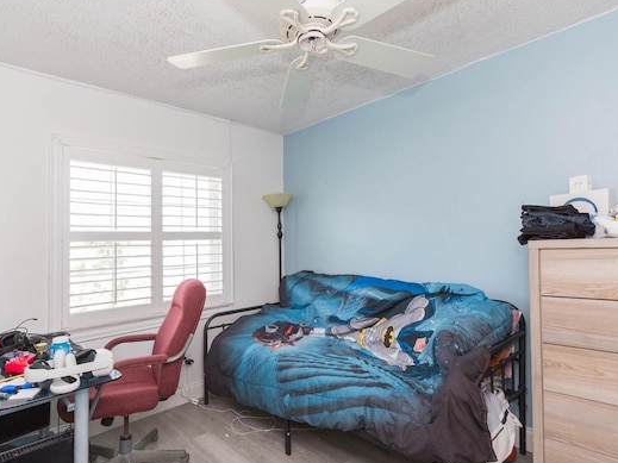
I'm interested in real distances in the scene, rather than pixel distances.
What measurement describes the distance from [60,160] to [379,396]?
261cm

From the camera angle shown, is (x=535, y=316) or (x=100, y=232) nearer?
(x=535, y=316)

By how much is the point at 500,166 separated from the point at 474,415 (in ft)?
5.39

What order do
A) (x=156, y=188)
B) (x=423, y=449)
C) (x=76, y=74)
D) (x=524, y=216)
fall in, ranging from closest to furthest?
(x=423, y=449), (x=524, y=216), (x=76, y=74), (x=156, y=188)

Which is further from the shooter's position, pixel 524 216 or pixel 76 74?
pixel 76 74

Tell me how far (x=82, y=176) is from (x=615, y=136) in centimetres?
340

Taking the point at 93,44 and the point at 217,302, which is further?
the point at 217,302

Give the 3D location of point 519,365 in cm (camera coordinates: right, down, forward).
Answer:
(133, 86, 240)

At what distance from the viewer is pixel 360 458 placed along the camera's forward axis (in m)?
2.28

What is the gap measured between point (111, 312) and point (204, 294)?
95cm

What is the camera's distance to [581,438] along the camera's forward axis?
5.85 ft

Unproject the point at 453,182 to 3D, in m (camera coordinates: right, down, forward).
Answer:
(1.06, -0.36, 2.80)

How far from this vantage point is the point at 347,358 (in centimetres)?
230

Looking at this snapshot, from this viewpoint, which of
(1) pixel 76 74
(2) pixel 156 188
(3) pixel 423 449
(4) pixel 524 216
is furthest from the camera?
(2) pixel 156 188

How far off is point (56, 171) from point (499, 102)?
3.11 meters

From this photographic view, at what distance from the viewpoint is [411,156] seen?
9.97 feet

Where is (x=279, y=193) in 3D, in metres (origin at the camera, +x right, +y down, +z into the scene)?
(-0.33, -0.40, 3.86)

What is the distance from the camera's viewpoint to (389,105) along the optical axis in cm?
316

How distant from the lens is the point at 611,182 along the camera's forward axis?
2168mm

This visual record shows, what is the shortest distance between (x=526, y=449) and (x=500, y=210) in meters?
1.53

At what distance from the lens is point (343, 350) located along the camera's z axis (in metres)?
2.45

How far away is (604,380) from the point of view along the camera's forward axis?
1.74 m

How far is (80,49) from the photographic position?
2.15 meters
